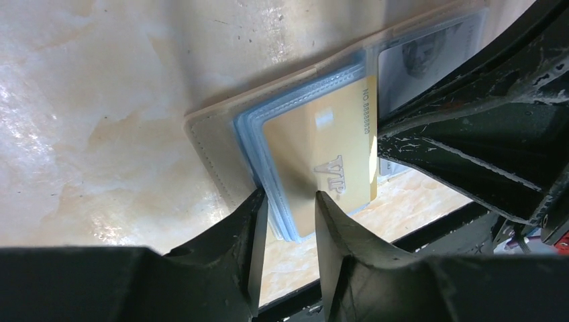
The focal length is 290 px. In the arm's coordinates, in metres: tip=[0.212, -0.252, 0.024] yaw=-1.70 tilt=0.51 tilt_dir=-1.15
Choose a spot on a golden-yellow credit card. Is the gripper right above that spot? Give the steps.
Golden-yellow credit card: at (321, 135)
Spot straight below the gripper: (289, 198)
Gap right in the picture ≈ 0.016 m
Gap up in the picture ≈ 0.034 m
Picture right, in the arm's axes = (cos(yaw), sin(yaw)) = (cos(-1.70), sin(-1.70)) = (-0.129, -0.992)
Picture up, in the arm's axes = (-sin(yaw), cos(yaw)) = (0.992, -0.129)
Move = gap right · picture right + gap up · picture up = 0.016 · (-0.129, -0.992) + 0.034 · (0.992, -0.129) = (0.032, -0.020) m
Target = tip + move = (0.212, -0.252) + (0.032, -0.020) = (0.244, -0.272) m
Length of the move = √(0.032² + (-0.020)²) = 0.038 m
Lined up (within 0.02 m)? 0.038 ≥ 0.02, so no
